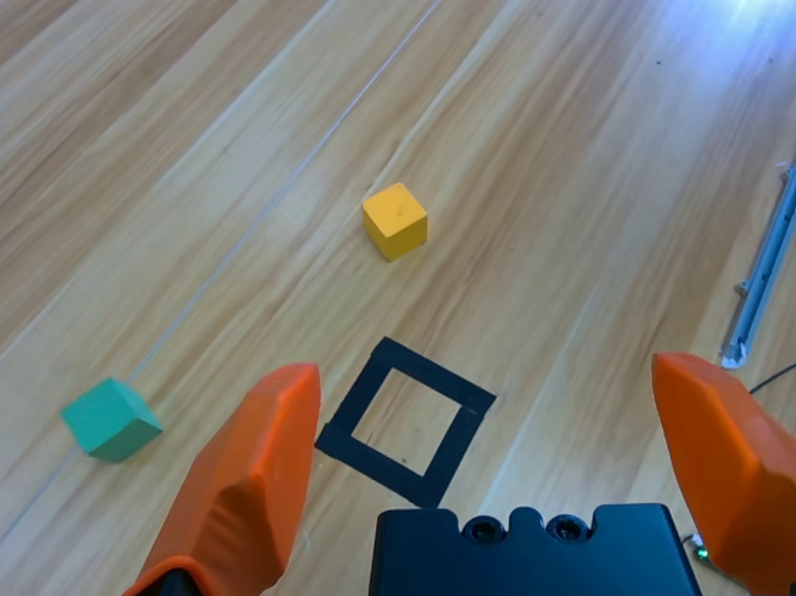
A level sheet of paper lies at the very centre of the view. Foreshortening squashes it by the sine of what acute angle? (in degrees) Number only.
63
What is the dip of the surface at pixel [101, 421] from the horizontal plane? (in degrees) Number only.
1
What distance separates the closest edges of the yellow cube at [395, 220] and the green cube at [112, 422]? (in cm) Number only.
20.8
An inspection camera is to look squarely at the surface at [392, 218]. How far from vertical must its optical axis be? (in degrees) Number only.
3
